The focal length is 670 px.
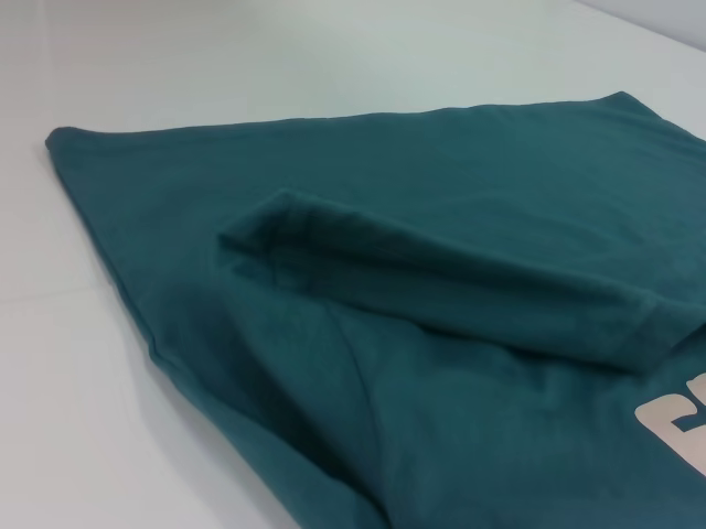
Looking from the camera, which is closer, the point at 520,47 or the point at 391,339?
the point at 391,339

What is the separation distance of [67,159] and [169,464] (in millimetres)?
252

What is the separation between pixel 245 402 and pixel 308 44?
524mm

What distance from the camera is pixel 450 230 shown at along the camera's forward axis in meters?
0.417

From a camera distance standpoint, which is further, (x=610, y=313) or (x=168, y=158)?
(x=168, y=158)

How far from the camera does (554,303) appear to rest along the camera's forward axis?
0.314 metres

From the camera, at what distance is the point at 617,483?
26.3cm

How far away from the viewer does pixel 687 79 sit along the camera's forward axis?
0.783m

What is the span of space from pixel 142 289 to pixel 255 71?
349mm

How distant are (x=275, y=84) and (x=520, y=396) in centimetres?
39.7

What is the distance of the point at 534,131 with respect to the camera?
57.6 centimetres

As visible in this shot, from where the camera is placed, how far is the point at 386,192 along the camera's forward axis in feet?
1.474

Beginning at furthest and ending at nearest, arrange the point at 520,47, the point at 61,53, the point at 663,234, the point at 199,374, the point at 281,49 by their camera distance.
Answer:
1. the point at 520,47
2. the point at 281,49
3. the point at 61,53
4. the point at 663,234
5. the point at 199,374

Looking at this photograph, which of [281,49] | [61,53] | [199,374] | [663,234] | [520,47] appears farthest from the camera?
[520,47]

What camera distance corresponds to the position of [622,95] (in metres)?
0.688

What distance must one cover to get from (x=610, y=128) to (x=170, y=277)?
44.1 centimetres

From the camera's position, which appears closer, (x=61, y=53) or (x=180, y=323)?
(x=180, y=323)

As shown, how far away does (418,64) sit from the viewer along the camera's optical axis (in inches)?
27.60

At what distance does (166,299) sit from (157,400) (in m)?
0.066

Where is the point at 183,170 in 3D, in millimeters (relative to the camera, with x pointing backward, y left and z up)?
(-437, 105, 64)

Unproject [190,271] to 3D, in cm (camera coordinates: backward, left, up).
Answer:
(-34.6, 8.0, -0.1)

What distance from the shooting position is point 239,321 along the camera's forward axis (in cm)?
30.6

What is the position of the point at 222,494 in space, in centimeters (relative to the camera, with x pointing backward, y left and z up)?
(-24.1, 4.4, -8.0)
